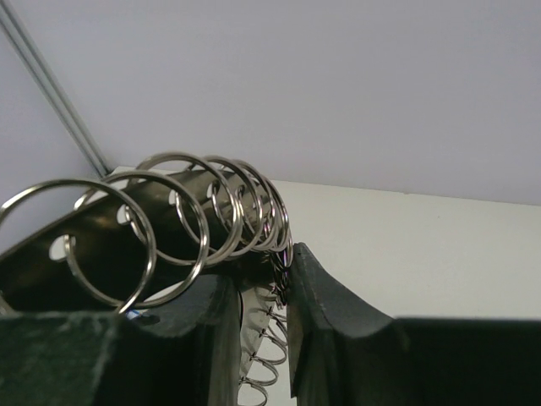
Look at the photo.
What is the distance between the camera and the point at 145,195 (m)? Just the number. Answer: 0.132
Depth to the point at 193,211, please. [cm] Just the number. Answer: 13.2
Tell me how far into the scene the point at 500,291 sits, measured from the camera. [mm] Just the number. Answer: 527
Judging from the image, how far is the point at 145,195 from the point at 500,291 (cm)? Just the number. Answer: 56.3
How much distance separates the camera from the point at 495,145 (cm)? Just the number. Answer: 57.1
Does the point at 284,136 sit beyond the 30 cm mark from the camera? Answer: Yes
